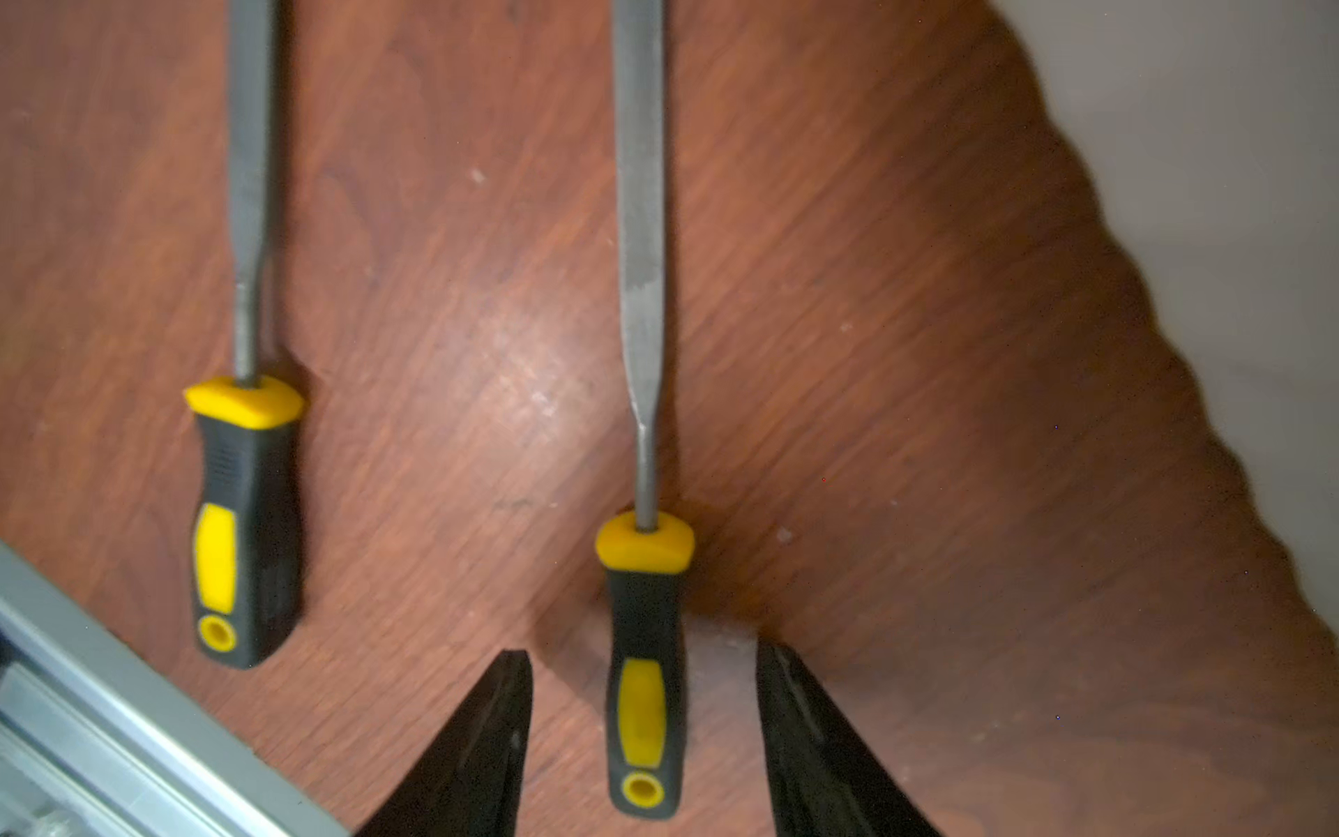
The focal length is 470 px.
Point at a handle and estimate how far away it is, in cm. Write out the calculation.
Position in the image: (248, 527)
Edges: (244, 388), (254, 665)
Size in the image = √((254 - 244)² + (665 - 388)²) = 277 px
Real size ≈ 5.6 cm
Distance = focal length × real size / size in the image = 470 × 5.6 / 277 = 9.5 cm
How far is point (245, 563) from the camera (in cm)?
9.1
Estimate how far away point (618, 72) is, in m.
0.07
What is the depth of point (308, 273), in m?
0.08
